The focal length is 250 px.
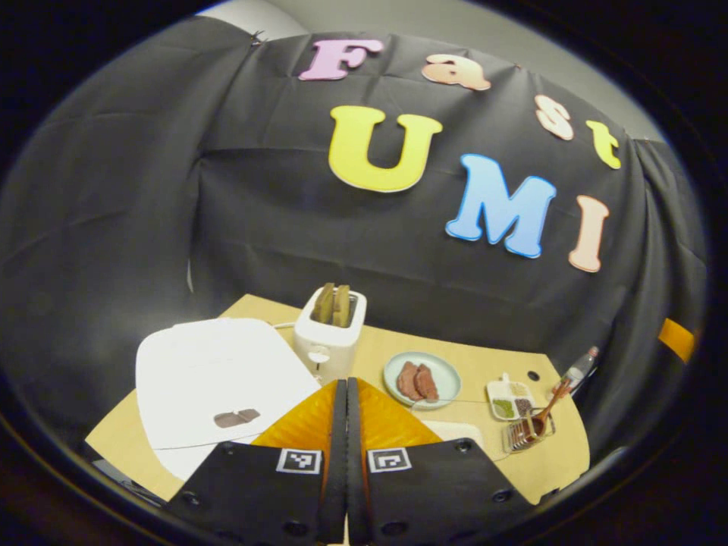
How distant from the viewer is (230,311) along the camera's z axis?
0.74 meters

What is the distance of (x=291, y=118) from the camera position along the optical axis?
649mm

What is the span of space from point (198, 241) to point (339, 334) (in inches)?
31.50

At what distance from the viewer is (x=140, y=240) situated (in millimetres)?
546

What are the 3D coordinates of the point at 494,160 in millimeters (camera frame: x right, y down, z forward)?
(424, -404, 614)

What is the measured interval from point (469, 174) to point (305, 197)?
535 mm

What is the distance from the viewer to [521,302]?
759 mm

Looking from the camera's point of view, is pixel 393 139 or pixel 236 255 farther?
pixel 236 255

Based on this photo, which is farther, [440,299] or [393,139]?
[440,299]

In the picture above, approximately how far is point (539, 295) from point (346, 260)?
740 mm

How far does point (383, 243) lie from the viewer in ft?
2.55

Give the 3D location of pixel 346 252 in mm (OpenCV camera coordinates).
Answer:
(-57, -77, 805)

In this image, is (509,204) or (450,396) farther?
(509,204)

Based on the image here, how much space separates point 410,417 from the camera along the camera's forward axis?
9.1 centimetres

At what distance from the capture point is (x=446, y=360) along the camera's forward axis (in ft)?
2.26

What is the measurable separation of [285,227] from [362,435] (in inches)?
31.74

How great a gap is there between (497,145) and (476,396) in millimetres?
856

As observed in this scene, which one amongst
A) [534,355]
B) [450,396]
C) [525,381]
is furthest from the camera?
[534,355]

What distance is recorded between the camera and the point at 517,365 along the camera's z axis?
682 mm

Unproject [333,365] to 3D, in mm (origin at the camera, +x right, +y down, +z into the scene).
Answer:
(-63, 226, 481)

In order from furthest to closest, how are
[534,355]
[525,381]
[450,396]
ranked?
[534,355] > [525,381] > [450,396]

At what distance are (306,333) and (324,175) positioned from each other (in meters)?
0.56

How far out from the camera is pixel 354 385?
0.410 feet
